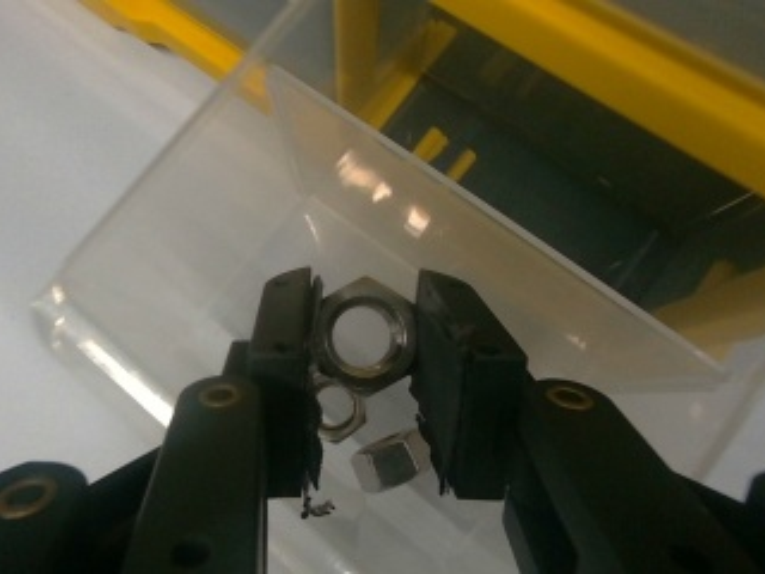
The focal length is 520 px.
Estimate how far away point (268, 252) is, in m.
0.214
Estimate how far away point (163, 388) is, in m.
0.102
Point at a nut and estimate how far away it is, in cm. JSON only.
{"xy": [388, 460], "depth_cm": 14.6}
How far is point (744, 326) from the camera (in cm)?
10.5
